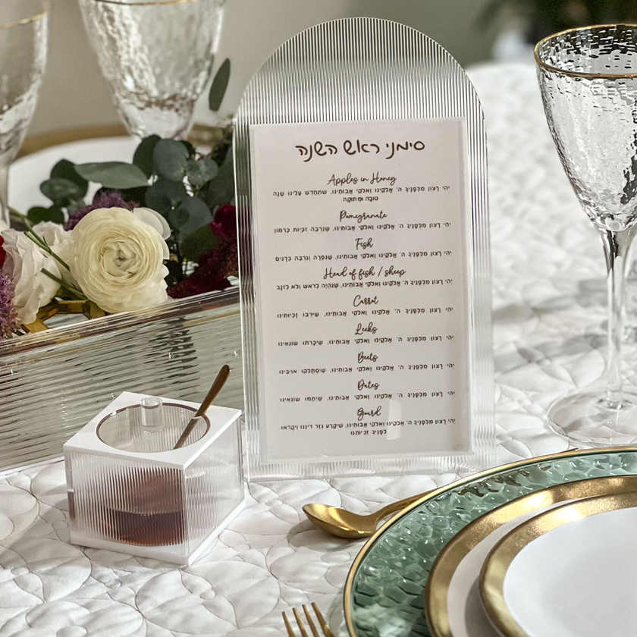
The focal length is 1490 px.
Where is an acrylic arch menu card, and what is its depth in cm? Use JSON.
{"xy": [363, 258], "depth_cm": 70.7}
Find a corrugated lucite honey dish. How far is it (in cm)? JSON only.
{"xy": [155, 478], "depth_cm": 66.1}
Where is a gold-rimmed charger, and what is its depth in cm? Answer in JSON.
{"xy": [51, 142], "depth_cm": 113.3}
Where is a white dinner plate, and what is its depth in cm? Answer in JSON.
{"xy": [42, 170], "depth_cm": 105.9}
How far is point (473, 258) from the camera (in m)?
0.707
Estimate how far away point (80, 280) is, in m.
0.738
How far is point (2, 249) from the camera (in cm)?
73.3
